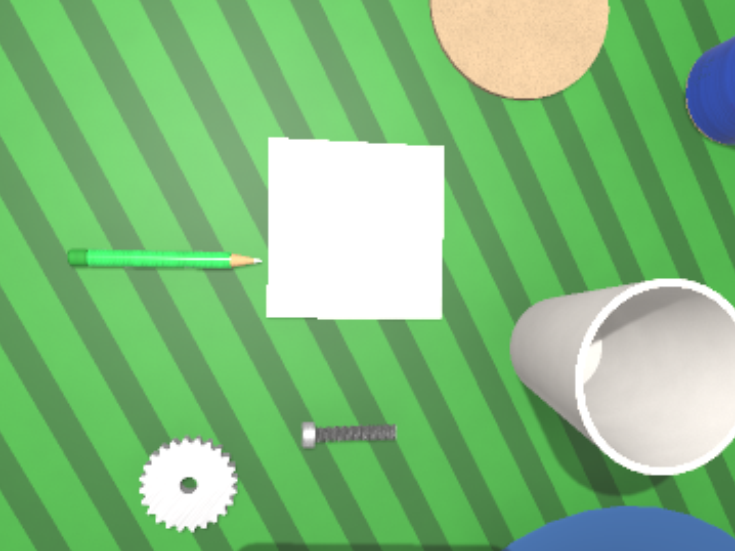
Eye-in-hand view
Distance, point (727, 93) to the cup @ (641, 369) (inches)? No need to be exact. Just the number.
6
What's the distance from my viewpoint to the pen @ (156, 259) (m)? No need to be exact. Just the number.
0.35
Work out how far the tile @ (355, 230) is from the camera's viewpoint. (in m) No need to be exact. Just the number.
0.37
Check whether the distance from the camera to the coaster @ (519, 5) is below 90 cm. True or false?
true
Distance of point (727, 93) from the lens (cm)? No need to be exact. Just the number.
35
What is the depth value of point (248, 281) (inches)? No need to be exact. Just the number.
14
